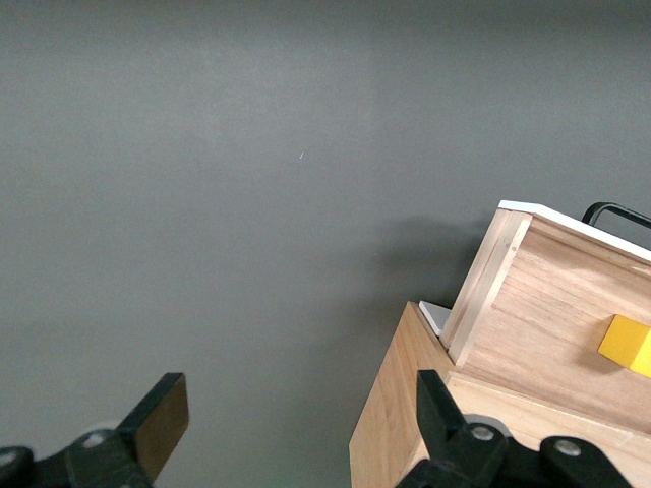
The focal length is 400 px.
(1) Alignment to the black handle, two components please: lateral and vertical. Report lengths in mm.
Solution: right 285mm, up 77mm
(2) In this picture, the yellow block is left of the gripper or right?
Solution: right
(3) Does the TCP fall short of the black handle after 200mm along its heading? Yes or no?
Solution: yes
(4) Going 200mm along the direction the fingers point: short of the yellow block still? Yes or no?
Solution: yes
